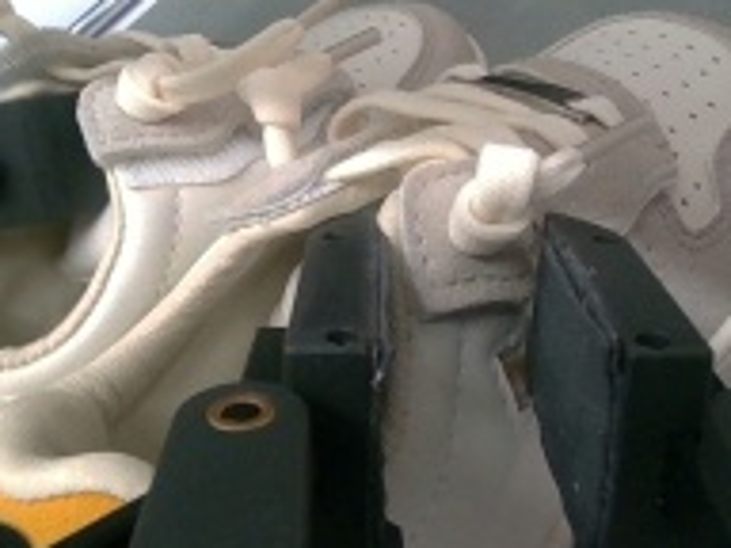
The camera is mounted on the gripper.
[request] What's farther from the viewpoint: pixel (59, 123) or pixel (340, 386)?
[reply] My answer is pixel (59, 123).
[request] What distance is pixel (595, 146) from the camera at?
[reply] The depth is 10.9cm.
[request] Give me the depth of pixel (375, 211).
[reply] I'd say 10.6cm.
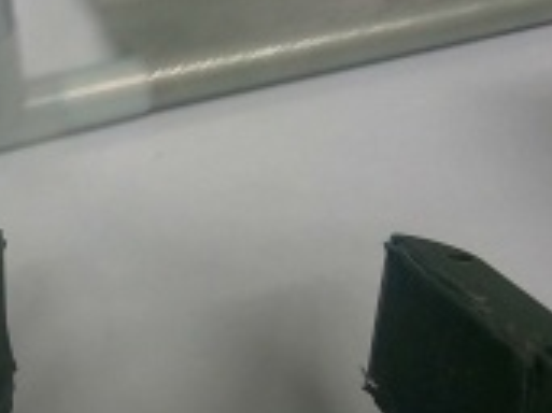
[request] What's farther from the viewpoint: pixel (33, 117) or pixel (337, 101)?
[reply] My answer is pixel (337, 101).
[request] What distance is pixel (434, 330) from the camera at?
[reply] The depth is 8.7cm.
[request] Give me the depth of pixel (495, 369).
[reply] I'd say 7.6cm.
